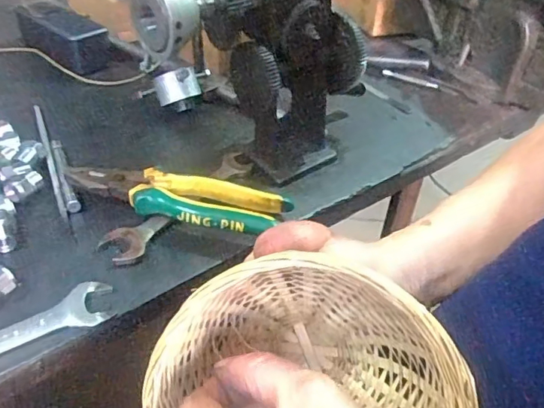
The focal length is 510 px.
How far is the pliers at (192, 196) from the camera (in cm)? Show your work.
Opposite edges: (65, 173), (287, 213)
True size across the line of sight ≈ 18.8 cm
Size in the image = √((287 - 65)² + (213 - 173)²) = 226 px
Depth = focal length · true size / size in the image = 510 · 18.8 / 226 = 42.4 cm
